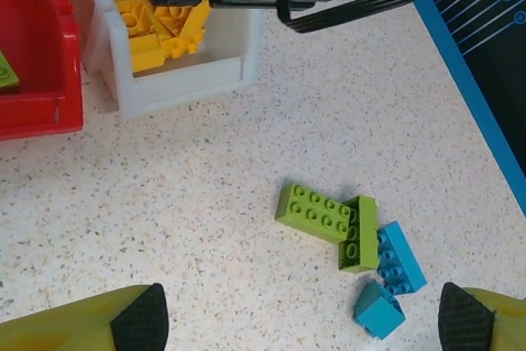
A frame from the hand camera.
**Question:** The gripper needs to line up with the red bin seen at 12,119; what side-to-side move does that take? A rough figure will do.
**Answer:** Left by 18 centimetres.

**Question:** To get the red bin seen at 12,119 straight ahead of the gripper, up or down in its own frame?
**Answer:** Down.

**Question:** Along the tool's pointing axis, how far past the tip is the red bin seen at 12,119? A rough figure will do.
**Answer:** Approximately 17 centimetres.

